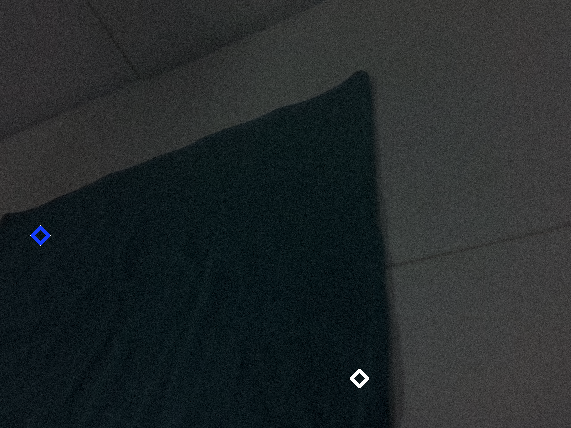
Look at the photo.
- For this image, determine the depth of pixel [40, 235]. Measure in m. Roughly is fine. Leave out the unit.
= 0.67
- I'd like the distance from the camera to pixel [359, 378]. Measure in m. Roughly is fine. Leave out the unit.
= 0.32
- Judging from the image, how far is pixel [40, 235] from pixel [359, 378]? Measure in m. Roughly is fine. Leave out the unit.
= 0.50
